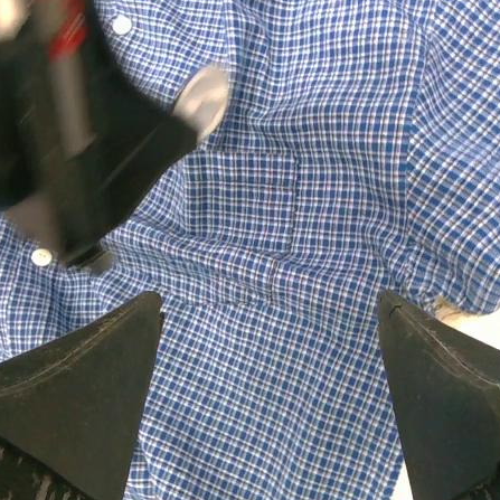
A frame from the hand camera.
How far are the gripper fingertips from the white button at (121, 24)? 25.4 cm.
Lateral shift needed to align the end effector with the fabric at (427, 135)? 7.9 cm right.
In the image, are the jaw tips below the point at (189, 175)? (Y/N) Y.
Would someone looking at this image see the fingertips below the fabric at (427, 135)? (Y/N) Y.
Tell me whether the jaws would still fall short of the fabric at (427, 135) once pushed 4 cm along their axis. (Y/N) Y.
